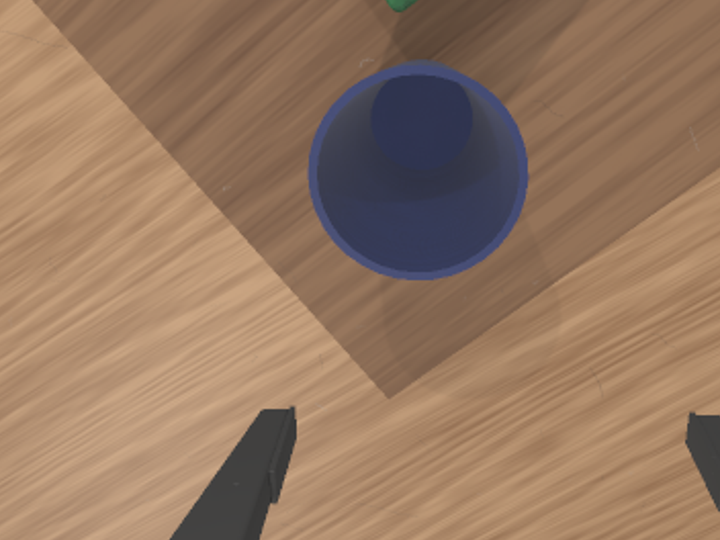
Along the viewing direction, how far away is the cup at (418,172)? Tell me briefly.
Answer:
Maybe 39.4 cm.
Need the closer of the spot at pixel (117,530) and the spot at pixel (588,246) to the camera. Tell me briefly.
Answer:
It looks like the spot at pixel (588,246) is nearer.
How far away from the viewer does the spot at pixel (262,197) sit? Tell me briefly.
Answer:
Maybe 41.2 cm.
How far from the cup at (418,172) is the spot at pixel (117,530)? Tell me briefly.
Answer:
Straight line: 25.4 cm.
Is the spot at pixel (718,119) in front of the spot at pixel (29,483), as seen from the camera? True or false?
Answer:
True.
